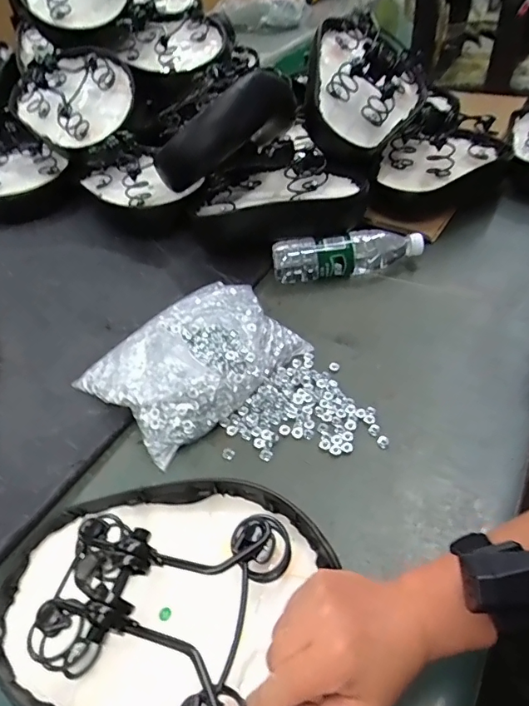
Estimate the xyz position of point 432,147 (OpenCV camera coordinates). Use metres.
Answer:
(0.267, -0.327, 0.752)

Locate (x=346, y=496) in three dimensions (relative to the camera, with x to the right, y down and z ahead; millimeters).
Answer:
(84, 147, 482)

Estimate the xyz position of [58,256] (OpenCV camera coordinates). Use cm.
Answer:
(-36.0, -17.0, 82.5)

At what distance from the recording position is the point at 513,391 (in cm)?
54.8

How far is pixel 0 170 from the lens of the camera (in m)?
0.989

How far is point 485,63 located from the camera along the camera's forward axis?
1.352 m

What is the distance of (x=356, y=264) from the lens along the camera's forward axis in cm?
72.8

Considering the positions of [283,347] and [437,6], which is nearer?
[283,347]

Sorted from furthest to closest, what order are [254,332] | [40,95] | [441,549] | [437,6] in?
1. [437,6]
2. [40,95]
3. [254,332]
4. [441,549]

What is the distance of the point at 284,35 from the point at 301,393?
85.05 inches

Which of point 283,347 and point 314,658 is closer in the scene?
point 314,658

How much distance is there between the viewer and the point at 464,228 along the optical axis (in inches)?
30.58

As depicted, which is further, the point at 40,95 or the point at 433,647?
the point at 40,95

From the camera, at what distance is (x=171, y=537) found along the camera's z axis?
414 millimetres

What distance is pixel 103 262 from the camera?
79.8 cm

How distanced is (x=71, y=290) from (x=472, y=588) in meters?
0.683

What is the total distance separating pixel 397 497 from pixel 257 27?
232.0cm

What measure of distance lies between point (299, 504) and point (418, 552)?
119 millimetres

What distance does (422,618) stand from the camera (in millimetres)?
311

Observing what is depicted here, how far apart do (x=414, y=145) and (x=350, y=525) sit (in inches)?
24.58

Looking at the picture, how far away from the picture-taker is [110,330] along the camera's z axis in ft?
2.219

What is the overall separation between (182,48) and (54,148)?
1.233 ft

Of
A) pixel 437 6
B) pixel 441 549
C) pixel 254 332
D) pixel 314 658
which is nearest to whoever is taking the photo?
pixel 314 658
